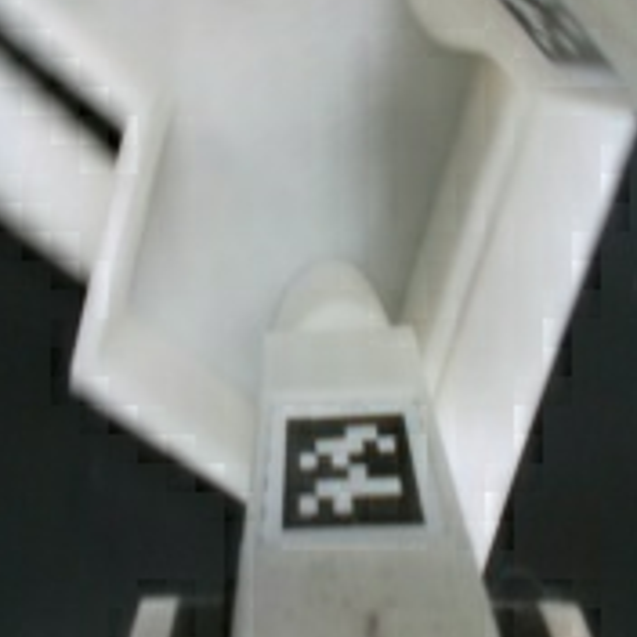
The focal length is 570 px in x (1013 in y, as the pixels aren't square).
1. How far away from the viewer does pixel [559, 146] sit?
119 millimetres
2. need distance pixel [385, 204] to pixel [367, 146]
9 millimetres
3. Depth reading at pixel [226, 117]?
139 millimetres
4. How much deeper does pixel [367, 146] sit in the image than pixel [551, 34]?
59 millimetres
